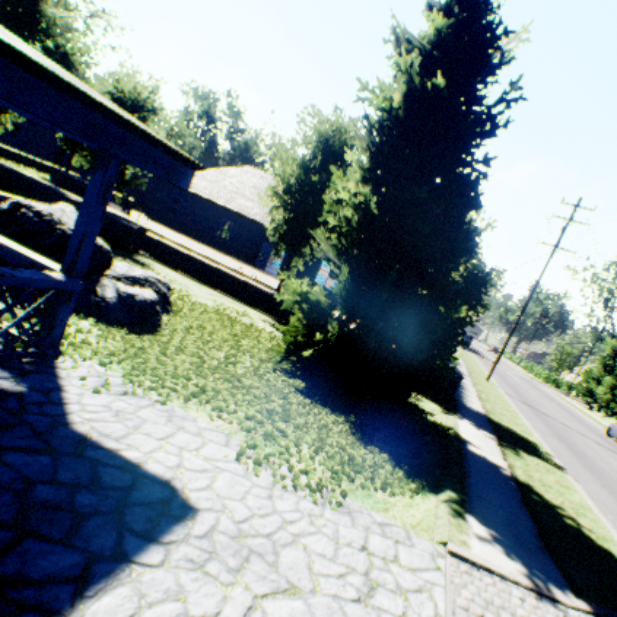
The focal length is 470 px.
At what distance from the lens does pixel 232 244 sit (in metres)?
40.0

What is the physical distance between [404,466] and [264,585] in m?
4.32

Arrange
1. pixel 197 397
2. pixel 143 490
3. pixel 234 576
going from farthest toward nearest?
pixel 197 397 > pixel 143 490 > pixel 234 576

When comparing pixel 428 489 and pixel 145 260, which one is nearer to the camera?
pixel 428 489

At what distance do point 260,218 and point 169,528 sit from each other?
36.8 meters

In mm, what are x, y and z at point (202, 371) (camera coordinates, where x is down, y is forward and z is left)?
(1080, 7875, 1736)

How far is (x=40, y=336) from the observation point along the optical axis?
599 centimetres

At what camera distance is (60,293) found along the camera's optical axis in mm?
6019

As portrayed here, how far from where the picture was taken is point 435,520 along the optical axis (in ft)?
19.2

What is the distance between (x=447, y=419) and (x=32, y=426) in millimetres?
10353

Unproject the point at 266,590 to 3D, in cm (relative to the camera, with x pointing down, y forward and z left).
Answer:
(221, 347, 33)

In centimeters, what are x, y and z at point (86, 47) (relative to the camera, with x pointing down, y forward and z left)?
(-1102, 2256, 937)

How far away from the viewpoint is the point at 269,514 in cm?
454

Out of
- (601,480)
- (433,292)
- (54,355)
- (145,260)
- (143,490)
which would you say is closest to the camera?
(143,490)

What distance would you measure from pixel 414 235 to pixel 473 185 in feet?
6.16

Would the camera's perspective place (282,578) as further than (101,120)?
No

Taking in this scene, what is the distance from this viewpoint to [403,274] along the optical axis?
1035cm

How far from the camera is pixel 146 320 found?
29.5 ft

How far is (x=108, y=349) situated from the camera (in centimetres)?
722

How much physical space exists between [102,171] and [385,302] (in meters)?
6.14

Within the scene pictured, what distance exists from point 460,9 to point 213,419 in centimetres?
1095

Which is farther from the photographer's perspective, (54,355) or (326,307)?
(326,307)

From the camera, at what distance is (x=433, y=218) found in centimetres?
1117
